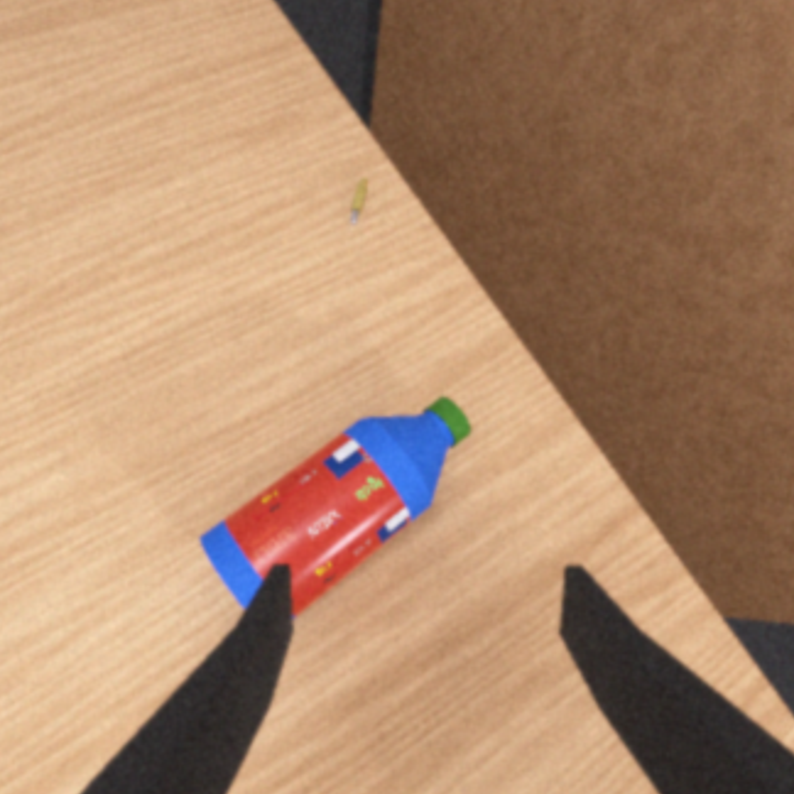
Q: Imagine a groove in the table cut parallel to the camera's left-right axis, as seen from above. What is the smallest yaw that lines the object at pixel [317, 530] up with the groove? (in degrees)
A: 39°.
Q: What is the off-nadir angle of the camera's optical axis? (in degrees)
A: 21°.
